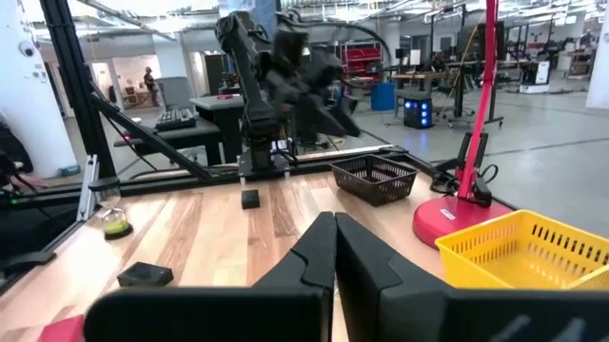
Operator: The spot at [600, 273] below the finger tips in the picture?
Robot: yes
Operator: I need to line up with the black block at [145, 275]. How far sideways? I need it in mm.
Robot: left by 219
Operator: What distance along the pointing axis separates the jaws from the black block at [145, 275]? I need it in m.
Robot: 0.230
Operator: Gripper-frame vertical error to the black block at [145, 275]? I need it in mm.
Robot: down by 205
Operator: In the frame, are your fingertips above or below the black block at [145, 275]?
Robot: above
